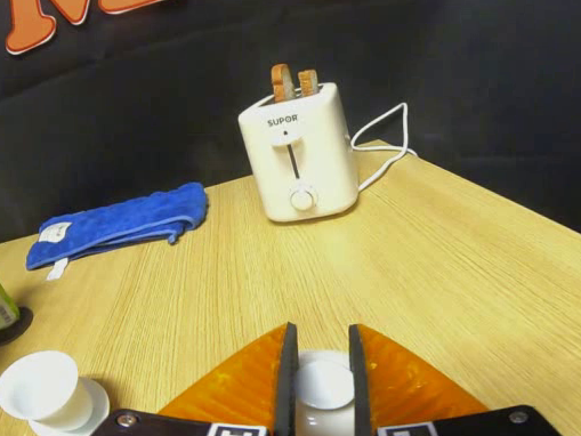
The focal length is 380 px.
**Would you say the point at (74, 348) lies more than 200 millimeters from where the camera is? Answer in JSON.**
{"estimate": true}

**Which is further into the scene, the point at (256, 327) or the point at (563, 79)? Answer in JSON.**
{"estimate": "point at (563, 79)"}

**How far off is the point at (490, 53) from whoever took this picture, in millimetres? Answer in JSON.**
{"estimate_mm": 509}

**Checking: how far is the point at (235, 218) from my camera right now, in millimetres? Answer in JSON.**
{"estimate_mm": 552}

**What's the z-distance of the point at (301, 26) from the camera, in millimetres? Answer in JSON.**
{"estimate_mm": 553}

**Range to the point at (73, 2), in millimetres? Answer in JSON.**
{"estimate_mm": 460}

